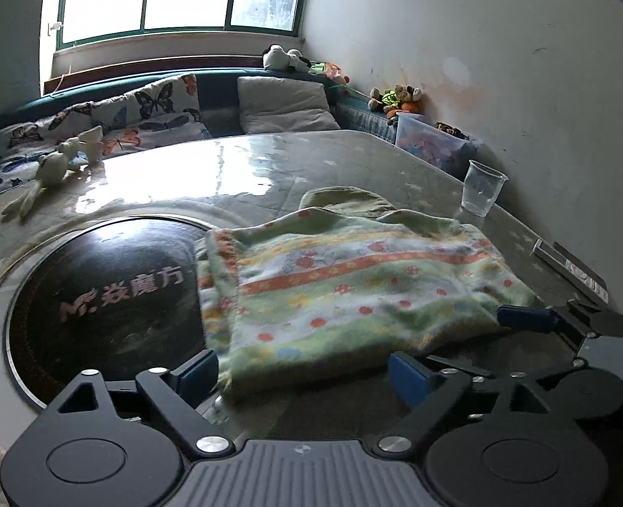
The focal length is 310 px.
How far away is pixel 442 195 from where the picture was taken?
18.78 inches

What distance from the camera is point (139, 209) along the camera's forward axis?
0.310 meters

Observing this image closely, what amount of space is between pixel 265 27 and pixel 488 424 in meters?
3.031

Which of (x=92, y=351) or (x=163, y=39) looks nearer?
(x=92, y=351)

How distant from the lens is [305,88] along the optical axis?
1802mm

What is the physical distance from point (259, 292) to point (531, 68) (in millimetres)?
1736

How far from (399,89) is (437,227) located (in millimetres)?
1720

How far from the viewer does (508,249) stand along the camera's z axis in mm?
372

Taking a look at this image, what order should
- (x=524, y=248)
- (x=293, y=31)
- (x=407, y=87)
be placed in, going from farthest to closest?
(x=293, y=31)
(x=407, y=87)
(x=524, y=248)

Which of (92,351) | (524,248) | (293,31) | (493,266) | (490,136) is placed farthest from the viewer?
(293,31)

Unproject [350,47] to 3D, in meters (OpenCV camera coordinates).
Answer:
(0.302, -1.585, 2.002)

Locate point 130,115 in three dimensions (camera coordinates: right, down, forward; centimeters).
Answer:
(-89.6, -71.4, 126.6)

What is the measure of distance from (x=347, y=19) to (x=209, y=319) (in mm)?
2571

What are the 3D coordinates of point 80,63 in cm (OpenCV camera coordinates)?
(-156.8, -136.9, 140.2)

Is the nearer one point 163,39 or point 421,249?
point 421,249

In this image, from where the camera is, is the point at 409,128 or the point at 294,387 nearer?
the point at 294,387

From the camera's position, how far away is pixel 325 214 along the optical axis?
0.315 metres

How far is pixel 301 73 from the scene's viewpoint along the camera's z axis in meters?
1.865

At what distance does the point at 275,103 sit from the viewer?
172.3 cm

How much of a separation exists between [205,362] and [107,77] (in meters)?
2.087

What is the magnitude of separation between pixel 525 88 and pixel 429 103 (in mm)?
640

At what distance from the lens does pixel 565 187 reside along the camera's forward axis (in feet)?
3.708

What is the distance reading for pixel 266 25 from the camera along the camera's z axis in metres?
2.226
